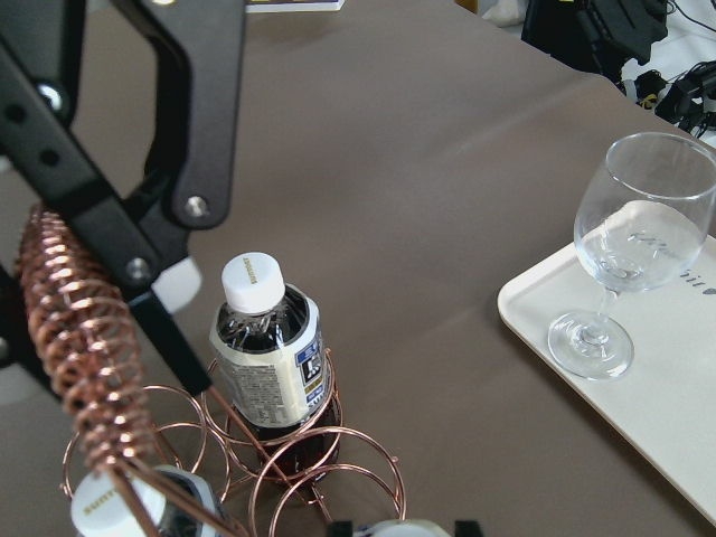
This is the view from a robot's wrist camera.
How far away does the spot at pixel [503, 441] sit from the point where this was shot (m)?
That's 0.406m.
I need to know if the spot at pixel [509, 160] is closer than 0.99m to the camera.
yes
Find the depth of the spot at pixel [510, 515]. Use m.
0.371m, roughly.
